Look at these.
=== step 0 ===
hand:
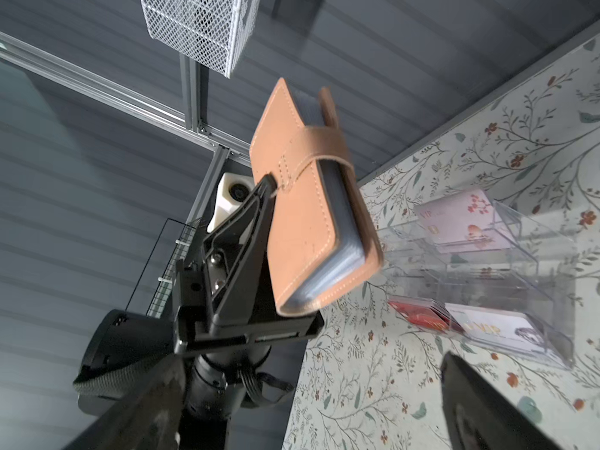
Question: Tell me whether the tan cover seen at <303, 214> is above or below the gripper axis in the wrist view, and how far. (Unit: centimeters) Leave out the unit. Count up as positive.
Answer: 2.6

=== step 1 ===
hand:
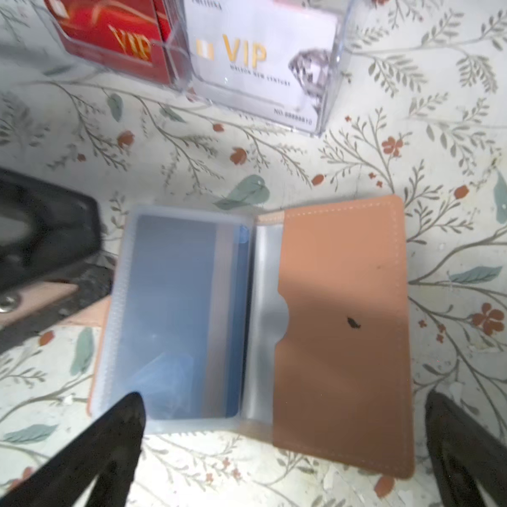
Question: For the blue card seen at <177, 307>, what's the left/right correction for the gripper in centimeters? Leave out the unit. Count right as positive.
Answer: -4.8

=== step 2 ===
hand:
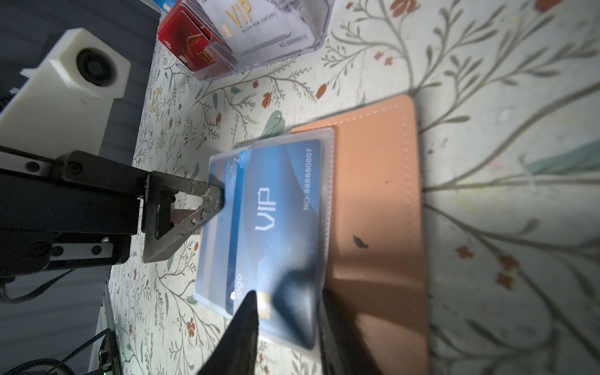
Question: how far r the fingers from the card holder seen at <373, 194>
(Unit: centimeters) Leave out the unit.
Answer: 5.9

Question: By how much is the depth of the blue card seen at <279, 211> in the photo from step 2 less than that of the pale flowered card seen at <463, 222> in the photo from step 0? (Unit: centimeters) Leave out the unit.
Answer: 16.4

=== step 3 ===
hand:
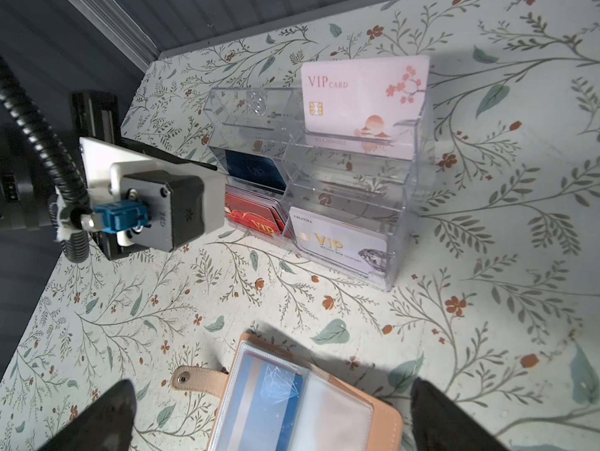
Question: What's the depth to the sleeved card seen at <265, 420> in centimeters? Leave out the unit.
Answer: 22.6

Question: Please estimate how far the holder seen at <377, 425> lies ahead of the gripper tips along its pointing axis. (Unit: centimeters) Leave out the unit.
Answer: 4.8

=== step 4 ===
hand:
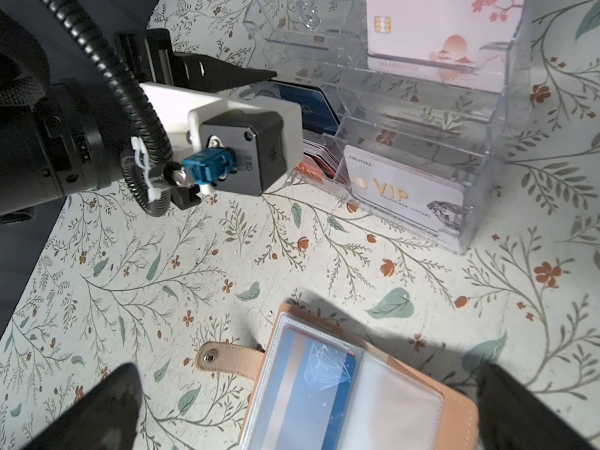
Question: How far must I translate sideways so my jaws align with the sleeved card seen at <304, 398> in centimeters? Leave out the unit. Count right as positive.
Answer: -0.2

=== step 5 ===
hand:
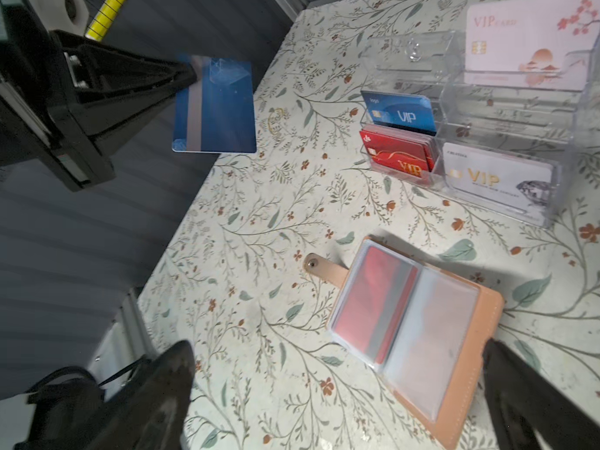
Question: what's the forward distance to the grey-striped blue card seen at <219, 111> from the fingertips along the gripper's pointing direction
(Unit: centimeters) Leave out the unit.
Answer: 15.5

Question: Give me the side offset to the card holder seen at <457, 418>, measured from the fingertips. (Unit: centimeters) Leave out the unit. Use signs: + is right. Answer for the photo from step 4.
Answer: 7.9

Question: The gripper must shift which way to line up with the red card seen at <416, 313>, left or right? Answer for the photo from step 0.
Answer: right

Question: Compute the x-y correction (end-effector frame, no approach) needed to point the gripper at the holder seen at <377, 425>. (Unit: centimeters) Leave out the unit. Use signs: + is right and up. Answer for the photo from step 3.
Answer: [6.9, -9.6]

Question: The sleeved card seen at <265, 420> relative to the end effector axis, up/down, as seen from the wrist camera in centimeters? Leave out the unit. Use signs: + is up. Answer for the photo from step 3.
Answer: -13.8

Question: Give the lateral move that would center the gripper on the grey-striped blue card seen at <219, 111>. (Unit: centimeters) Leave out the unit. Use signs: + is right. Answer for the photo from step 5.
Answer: -8.5

